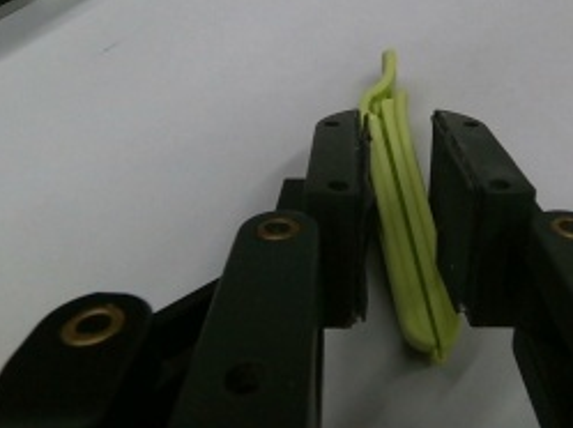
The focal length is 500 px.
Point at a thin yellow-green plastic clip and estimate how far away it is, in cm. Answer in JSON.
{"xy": [426, 311], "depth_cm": 9.3}
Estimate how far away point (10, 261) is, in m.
0.103
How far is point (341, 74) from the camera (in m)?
0.127
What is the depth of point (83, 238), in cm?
10.6
